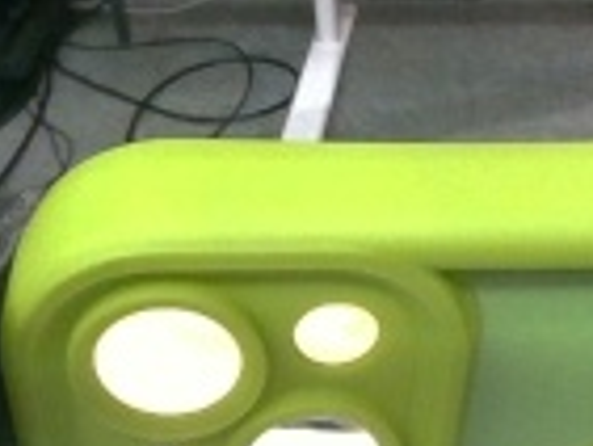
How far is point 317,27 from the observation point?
1.730 meters

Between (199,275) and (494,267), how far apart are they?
24 millimetres

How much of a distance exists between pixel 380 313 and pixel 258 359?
11mm

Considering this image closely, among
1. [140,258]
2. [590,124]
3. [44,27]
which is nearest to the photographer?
[140,258]

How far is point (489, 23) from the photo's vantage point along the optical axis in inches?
71.20

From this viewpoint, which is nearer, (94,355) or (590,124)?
(94,355)

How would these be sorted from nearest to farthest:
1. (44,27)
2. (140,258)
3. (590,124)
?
1. (140,258)
2. (590,124)
3. (44,27)

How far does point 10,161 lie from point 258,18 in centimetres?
59.6

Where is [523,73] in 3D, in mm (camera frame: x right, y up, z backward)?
(420, 277, -1676)

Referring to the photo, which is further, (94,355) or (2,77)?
(2,77)

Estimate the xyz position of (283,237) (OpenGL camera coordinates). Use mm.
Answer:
(-1, -1, -73)

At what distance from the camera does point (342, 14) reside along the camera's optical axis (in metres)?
1.819

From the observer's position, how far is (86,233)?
7.4 centimetres

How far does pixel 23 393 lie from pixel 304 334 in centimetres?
2.5

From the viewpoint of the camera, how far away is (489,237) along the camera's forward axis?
7.4cm

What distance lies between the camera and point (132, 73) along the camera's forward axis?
1.787m

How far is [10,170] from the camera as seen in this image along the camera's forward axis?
5.252 ft

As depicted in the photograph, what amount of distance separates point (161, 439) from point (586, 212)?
0.135 ft

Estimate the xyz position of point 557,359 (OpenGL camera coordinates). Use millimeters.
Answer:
(23, -12, -80)

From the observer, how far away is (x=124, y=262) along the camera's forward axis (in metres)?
0.073

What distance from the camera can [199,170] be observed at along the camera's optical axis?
0.079 meters
